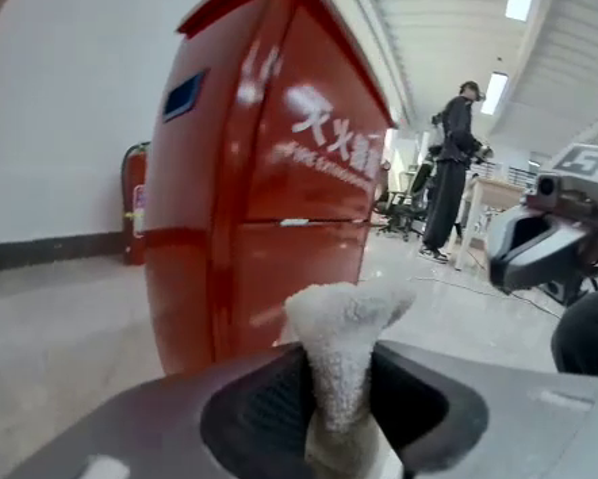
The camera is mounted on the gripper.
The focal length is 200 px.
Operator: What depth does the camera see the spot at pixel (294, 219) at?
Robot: about 18.4 centimeters
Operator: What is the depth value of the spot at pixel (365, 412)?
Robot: about 8.0 centimeters
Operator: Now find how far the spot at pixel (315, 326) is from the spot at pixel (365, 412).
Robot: about 5.3 centimeters
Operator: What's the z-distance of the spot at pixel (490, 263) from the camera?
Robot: about 11.9 centimeters
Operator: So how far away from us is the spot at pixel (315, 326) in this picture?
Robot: about 8.8 centimeters
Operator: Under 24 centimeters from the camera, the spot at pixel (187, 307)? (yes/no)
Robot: yes
